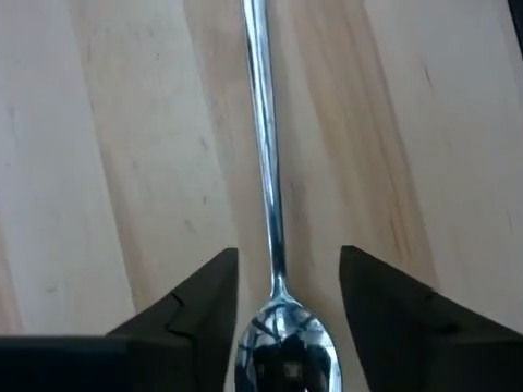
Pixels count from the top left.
### how to center the jaws on the thin shiny metal rod at (258, 25)? left or right, up or down, how much
Left: 1 cm, up: 7 cm.

### Determine whether the metal spoon is within 2 cm of the end-effector fingertips. (Y/N)
N.

### How much more must the gripper move forward for its fingers to be level with the thin shiny metal rod at (258, 25)?
7 cm.

